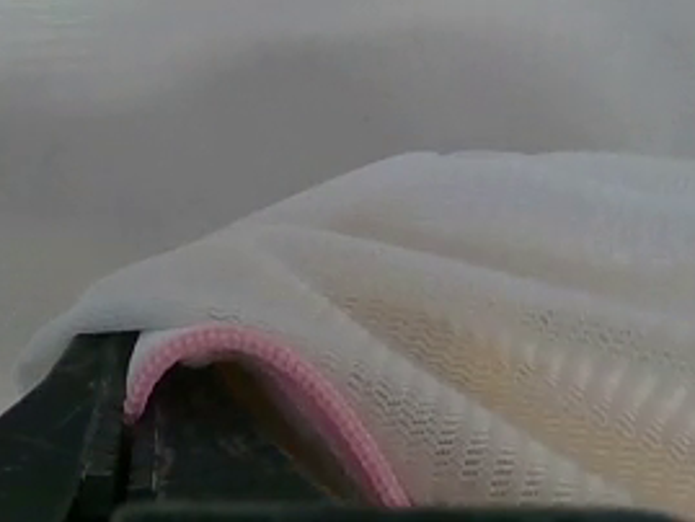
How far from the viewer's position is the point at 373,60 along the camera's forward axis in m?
0.225

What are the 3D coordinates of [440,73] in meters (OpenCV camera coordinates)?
(0.021, -0.043, 0.237)

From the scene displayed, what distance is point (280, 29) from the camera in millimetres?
209

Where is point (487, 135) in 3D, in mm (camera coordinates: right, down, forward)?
(33, -30, 251)

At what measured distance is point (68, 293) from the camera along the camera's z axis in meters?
0.201

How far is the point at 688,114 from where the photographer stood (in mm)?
292

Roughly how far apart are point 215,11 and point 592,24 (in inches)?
4.14

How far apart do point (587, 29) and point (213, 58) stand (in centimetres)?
10.4

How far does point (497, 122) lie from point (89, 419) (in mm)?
175

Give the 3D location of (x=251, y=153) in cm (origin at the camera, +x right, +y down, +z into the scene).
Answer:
(-2.1, -2.3, 21.5)

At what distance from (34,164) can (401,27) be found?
0.088 m

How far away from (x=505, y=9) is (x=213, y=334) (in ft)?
0.502

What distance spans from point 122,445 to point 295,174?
0.138m

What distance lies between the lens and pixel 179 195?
20.8cm

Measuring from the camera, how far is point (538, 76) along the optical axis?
25.5cm

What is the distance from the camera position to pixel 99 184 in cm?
19.7

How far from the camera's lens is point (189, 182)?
20.9 centimetres

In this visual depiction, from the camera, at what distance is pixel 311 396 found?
4.37 inches
